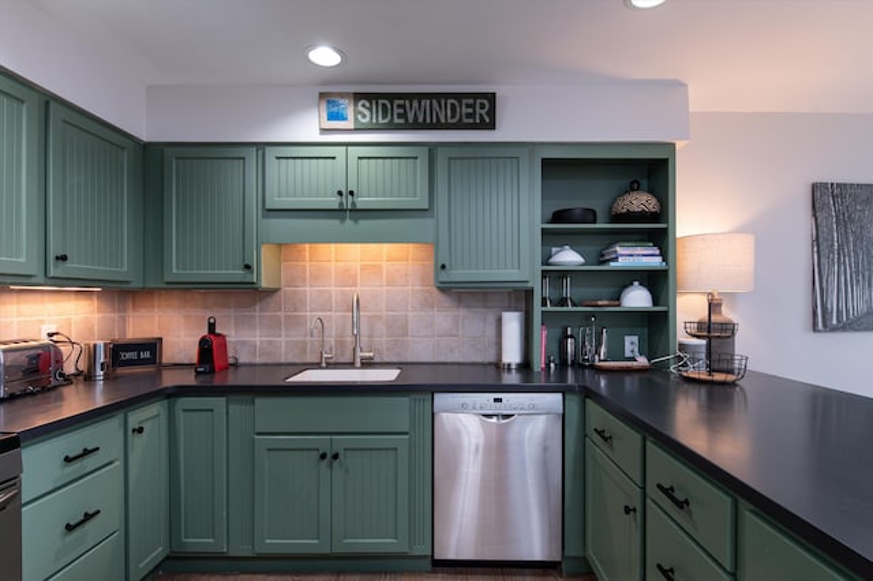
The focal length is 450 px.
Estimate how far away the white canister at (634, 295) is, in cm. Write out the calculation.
Edges: (619, 296), (652, 296)
Physical size: about 18.2 cm
Size in pixels = 652 - 619 = 33 px
Distance = focal length * physical size / size in pixels = 450 * 18.2 / 33 = 248.2 cm
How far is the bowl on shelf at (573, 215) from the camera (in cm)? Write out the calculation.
Edges: (551, 215), (597, 215)
Physical size: about 26.0 cm
Size in pixels = 597 - 551 = 46 px
Distance = focal length * physical size / size in pixels = 450 * 26.0 / 46 = 254.3 cm
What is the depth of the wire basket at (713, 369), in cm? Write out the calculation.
Edges: (680, 369), (747, 369)
Physical size: about 34.3 cm
Size in pixels = 747 - 680 = 67 px
Distance = focal length * physical size / size in pixels = 450 * 34.3 / 67 = 230.4 cm
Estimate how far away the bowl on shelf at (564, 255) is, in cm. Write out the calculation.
Edges: (547, 260), (585, 260)
Physical size: about 21.0 cm
Size in pixels = 585 - 547 = 38 px
Distance = focal length * physical size / size in pixels = 450 * 21.0 / 38 = 248.7 cm
